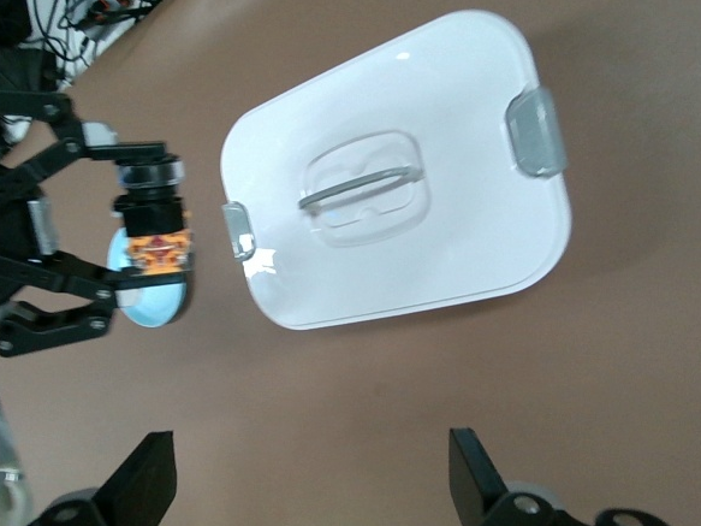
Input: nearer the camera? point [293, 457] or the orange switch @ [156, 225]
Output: the orange switch @ [156, 225]
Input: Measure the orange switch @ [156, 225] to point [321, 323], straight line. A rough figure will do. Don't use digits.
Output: twenty-three centimetres
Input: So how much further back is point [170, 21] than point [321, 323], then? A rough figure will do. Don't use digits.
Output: twenty-five centimetres
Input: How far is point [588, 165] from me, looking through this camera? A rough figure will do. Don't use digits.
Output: forty-nine centimetres
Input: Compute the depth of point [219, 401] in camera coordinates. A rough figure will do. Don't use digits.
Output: seventy-eight centimetres
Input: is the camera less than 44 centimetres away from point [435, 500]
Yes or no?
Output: no
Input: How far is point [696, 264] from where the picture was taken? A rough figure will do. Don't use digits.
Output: forty-five centimetres
